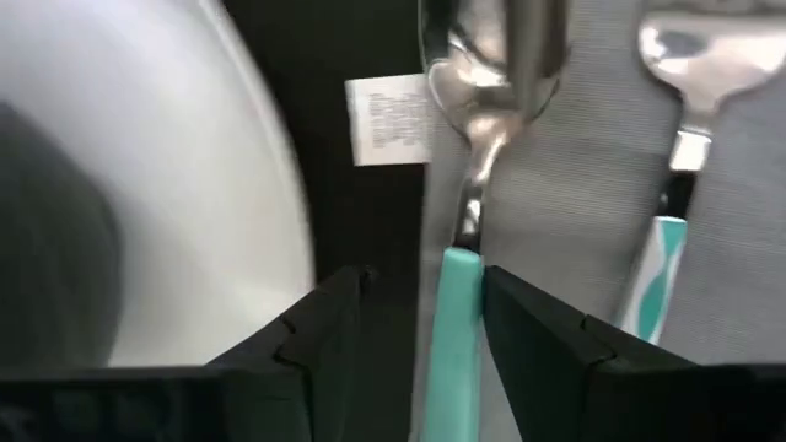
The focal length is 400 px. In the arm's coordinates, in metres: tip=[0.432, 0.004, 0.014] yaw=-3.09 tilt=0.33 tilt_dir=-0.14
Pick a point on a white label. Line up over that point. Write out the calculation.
White label: pixel (388, 120)
Where the gripper would land: (429, 290)
Offset right in the picture ~ -0.016 m
Offset up in the picture ~ 0.044 m
Picture right, in the arm's axes = (cos(yaw), sin(yaw)) = (cos(-3.09), sin(-3.09)) = (-0.999, -0.052)
Picture up, in the arm's axes = (-sin(yaw), cos(yaw)) = (0.052, -0.999)
Move = offset right * picture right + offset up * picture up = -0.016 * (-0.999, -0.052) + 0.044 * (0.052, -0.999) = (0.018, -0.043) m
New position = tip + move = (0.432, 0.004) + (0.018, -0.043) = (0.450, -0.039) m
Distance to move = sqrt(0.018**2 + (-0.043)**2) = 0.047 m
Lined up to begin with (within 0.02 m)? 0.047 >= 0.02, so no
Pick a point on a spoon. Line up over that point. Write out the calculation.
Spoon: pixel (456, 319)
Where the gripper would land: (429, 290)
Offset right in the picture ~ 0.008 m
Offset up in the picture ~ -0.006 m
Picture right, in the arm's axes = (cos(yaw), sin(yaw)) = (cos(-3.09), sin(-3.09)) = (-0.999, -0.052)
Picture up, in the arm's axes = (-sin(yaw), cos(yaw)) = (0.052, -0.999)
Move = offset right * picture right + offset up * picture up = 0.008 * (-0.999, -0.052) + (-0.006) * (0.052, -0.999) = (-0.008, 0.006) m
New position = tip + move = (0.432, 0.004) + (-0.008, 0.006) = (0.424, 0.010) m
Distance to move = sqrt((-0.008)**2 + 0.006**2) = 0.010 m
Lined up to begin with (within 0.02 m)? 0.010 < 0.02, so yes
